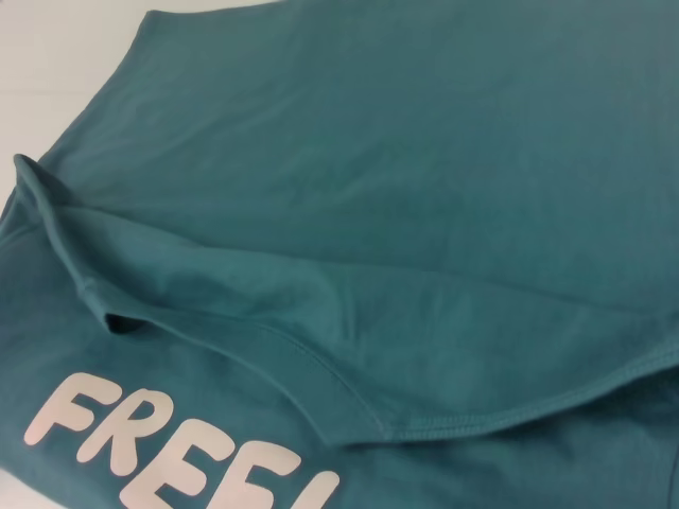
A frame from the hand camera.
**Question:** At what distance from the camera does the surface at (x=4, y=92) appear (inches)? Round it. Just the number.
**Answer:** 25

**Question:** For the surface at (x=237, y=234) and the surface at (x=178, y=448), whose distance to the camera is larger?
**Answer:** surface at (x=237, y=234)

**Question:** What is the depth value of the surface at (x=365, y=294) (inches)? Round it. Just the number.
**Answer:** 14

